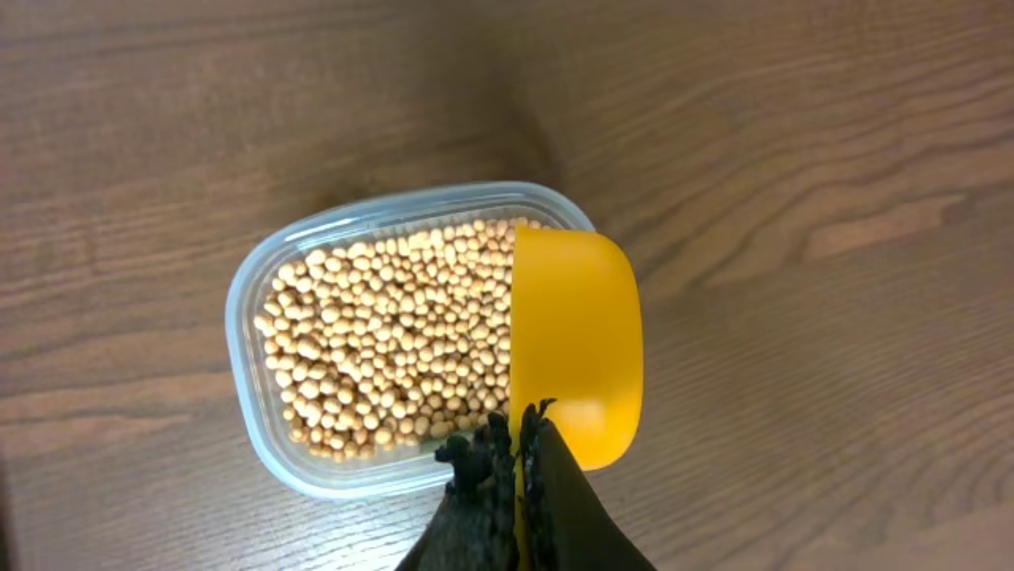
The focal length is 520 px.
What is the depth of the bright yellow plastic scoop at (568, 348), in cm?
12.1
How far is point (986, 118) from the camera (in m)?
0.336
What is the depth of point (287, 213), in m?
0.277
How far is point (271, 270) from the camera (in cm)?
21.3
